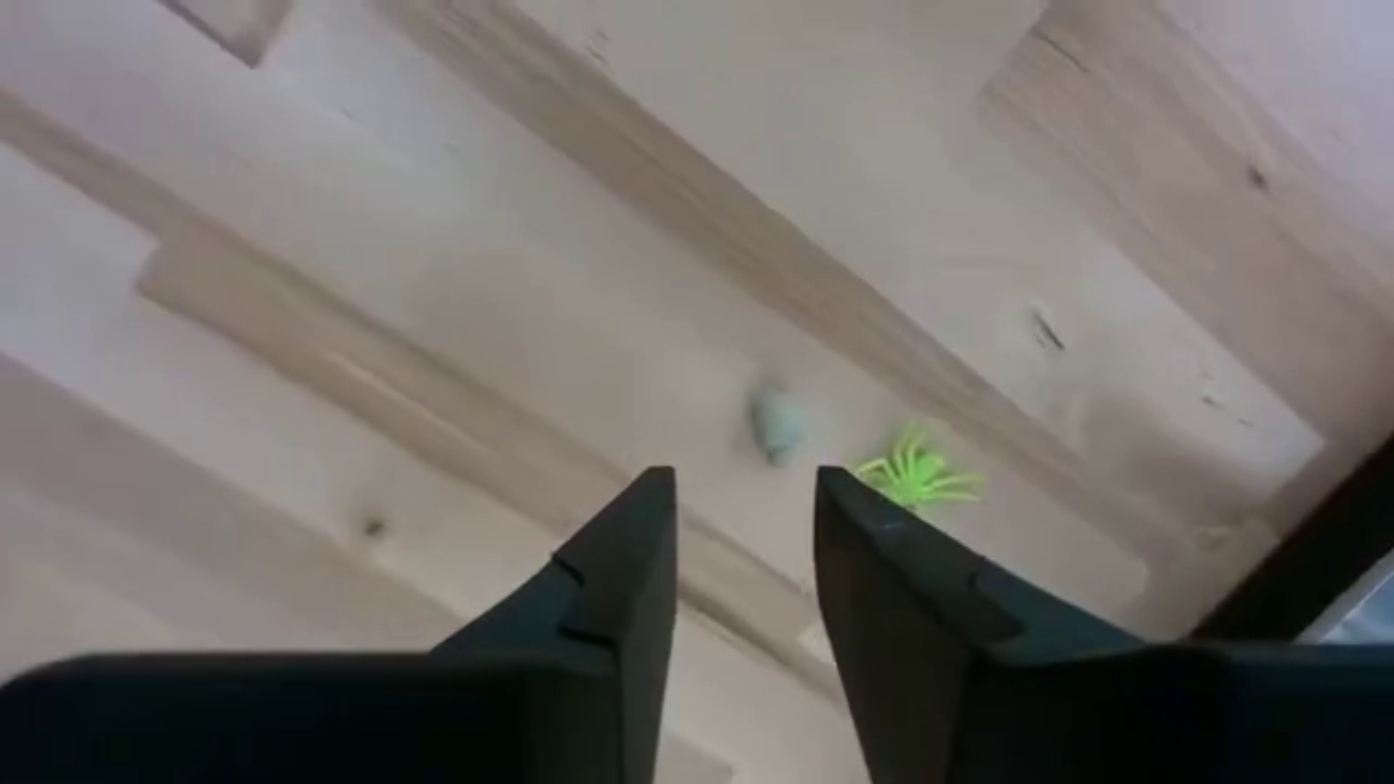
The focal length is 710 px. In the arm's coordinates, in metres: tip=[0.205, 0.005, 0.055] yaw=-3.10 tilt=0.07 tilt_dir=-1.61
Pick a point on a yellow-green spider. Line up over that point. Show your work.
Yellow-green spider: at (911, 478)
Going straight down, the gripper lands at: (735, 386)
Gap right in the picture ≈ 0.046 m
Gap up in the picture ≈ -0.025 m
Picture right, in the arm's axes = (cos(yaw), sin(yaw)) = (cos(-3.10), sin(-3.10)) = (-0.999, -0.042)
Picture up, in the arm's axes = (-sin(yaw), cos(yaw)) = (0.042, -0.999)
Move = gap right × picture right + gap up × picture up = 0.046 × (-0.999, -0.042) + (-0.025) × (0.042, -0.999) = (-0.047, 0.023) m
Target = tip + move = (0.205, 0.005) + (-0.047, 0.023) = (0.158, 0.028) m
Distance to move = √((-0.047)² + 0.023²) = 0.052 m
Lined up already (within 0.02 m)? 0.052 ≥ 0.02, so no
